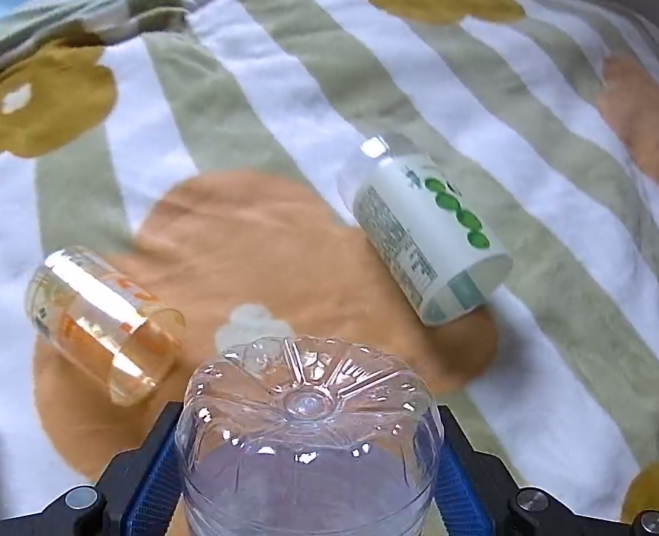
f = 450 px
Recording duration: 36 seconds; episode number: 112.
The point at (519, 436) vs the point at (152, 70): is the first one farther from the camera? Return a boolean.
False
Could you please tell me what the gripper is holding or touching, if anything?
The gripper is holding a clear plastic container with a ridged, flower-like base.
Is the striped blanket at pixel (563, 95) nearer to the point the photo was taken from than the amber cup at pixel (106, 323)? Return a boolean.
False
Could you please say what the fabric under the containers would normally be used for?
Fabric like this is normally used as bedding, to cover a bed or keep someone warm.
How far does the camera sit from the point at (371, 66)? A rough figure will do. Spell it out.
Forty-three centimetres
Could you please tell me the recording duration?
36 seconds
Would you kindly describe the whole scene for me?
A gripper with black and blue fingers is seen above a striped fabric with large flower shapes. A clear plastic container is between its fingers, and two cup-like containers lie on their sides on the fabric. One of them is amber and see-through, and the other is whitish with green round shapes printed on it.
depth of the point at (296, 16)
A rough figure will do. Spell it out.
Forty-eight centimetres
